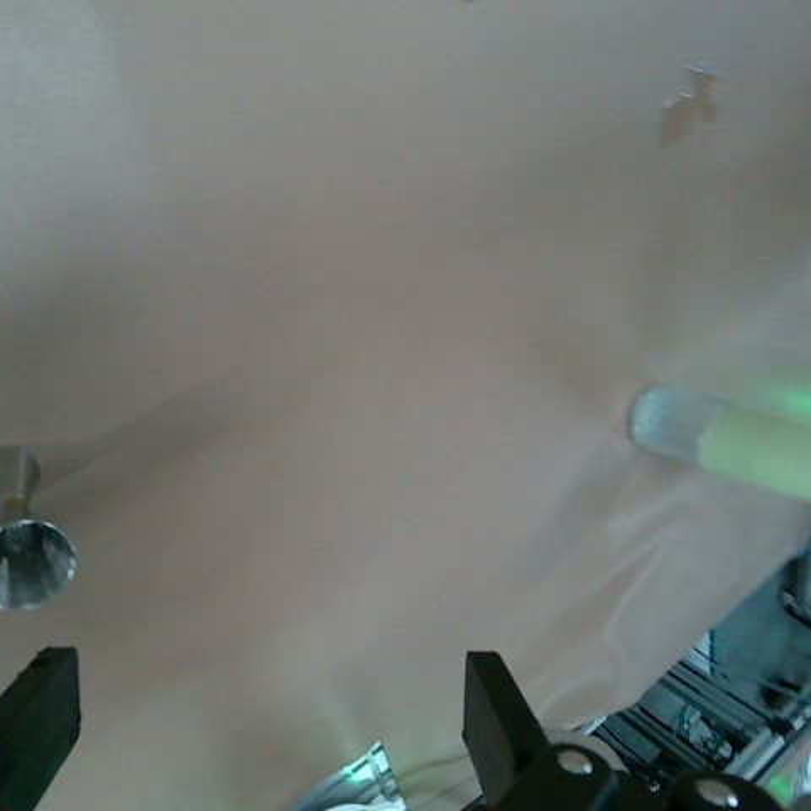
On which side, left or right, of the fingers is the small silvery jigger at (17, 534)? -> left
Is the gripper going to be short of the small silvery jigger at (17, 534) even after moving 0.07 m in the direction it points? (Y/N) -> Y
